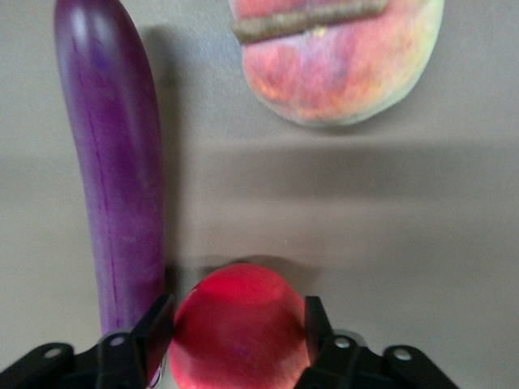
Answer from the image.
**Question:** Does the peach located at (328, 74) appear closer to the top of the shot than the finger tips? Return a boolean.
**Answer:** True

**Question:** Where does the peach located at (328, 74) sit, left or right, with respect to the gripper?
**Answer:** Right

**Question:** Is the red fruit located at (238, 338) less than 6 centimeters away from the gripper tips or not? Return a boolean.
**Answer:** True

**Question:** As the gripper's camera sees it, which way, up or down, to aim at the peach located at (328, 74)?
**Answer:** Up

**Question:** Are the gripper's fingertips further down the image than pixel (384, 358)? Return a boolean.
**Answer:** False

